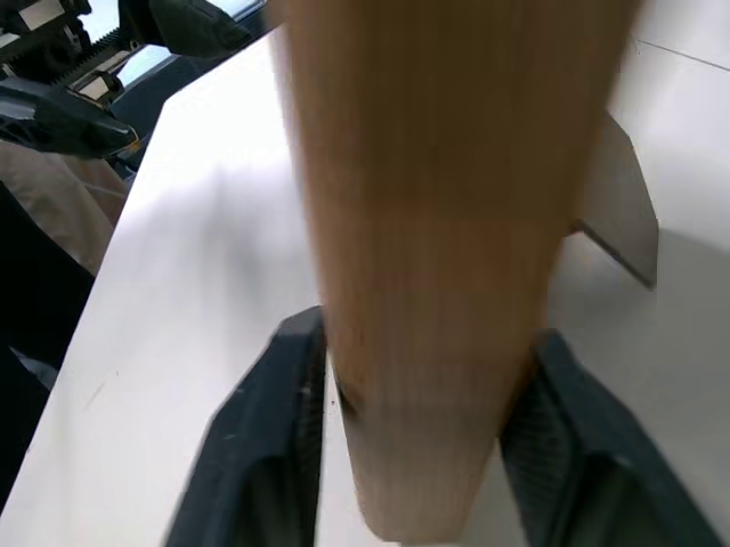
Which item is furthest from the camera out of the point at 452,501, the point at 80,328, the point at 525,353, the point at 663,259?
the point at 80,328

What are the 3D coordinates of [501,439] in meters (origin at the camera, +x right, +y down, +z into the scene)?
(0.025, 0.029, 0.078)

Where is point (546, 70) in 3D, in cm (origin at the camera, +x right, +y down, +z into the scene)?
(1.7, -1.8, 4.0)

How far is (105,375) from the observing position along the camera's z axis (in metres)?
0.245

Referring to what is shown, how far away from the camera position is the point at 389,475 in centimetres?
8.5

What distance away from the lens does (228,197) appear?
317 mm

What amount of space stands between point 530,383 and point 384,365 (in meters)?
0.023

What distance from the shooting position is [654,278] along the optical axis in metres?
0.133

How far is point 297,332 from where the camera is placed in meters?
0.073

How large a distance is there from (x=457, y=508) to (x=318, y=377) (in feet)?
0.171

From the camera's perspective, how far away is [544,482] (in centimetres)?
6.5

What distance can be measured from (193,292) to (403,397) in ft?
0.704

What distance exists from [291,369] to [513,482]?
0.042 metres

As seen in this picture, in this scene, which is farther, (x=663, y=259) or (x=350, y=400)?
(x=663, y=259)

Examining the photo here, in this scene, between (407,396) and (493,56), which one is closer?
(493,56)

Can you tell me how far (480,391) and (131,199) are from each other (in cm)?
43.1

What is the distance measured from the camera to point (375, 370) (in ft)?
0.208

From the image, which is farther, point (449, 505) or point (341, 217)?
point (449, 505)

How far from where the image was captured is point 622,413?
0.200 ft

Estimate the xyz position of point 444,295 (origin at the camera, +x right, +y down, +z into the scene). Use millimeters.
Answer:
(10, 3, 54)

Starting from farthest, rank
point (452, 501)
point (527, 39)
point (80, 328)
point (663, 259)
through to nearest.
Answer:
1. point (80, 328)
2. point (663, 259)
3. point (452, 501)
4. point (527, 39)

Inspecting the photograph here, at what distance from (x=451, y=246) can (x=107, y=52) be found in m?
0.203

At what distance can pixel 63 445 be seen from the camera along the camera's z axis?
8.82 inches
